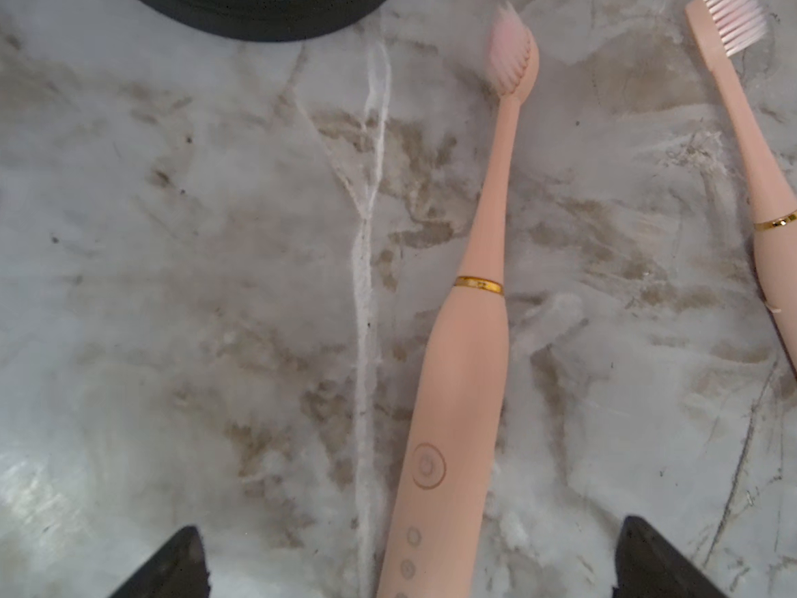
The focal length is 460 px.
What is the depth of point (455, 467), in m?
0.119
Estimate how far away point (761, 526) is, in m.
0.168
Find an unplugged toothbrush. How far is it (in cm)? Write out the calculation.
Location: (423, 593)
Edge pixels: (428, 341), (507, 356)
Apparent size = √((507 − 428)² + (356 − 341)²) = 80 px
Real size ≈ 2.2 cm
Depth = focal length × real size ÷ apparent size = 460 × 2.2 ÷ 80 = 12.7 cm
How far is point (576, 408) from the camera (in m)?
0.153
